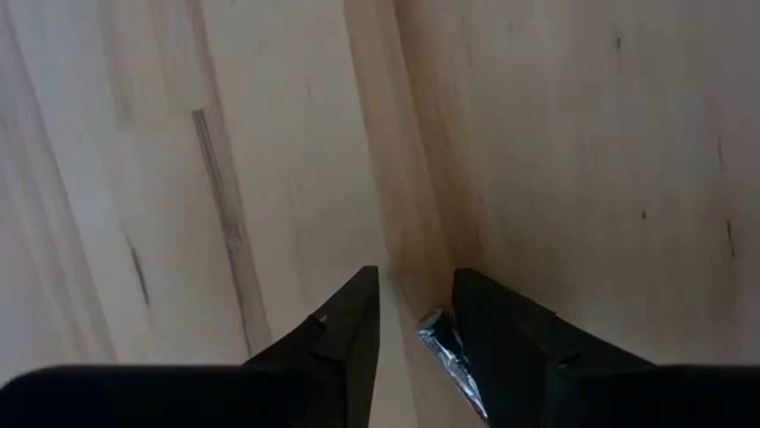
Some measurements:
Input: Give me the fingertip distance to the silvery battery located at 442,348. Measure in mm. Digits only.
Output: 18
